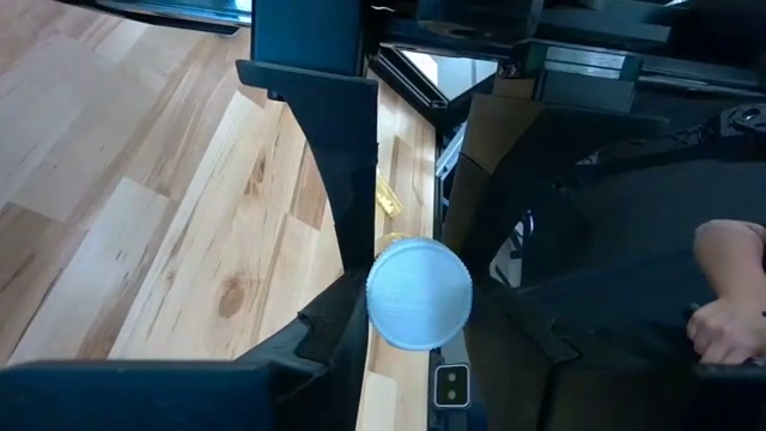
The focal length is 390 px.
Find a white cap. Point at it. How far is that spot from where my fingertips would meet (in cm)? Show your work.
Where the fingertips would meet: at (421, 286), depth ≈ 11.0 cm
White cap: at (419, 280), depth ≈ 9.3 cm
Ahead = object depth − fingertip depth = 9.3 − 11.0 = -1.7 cm
Right of the fingertips ≈ -0.2 cm
Down from the fingertips ≈ -0.4 cm
Total distance = √(ahead² + right² + down²) = √((-1.7)² + (-0.2)² + (-0.4)²) = 1.8 cm
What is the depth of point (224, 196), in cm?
34.2
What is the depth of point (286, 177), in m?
0.402
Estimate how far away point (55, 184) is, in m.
0.256
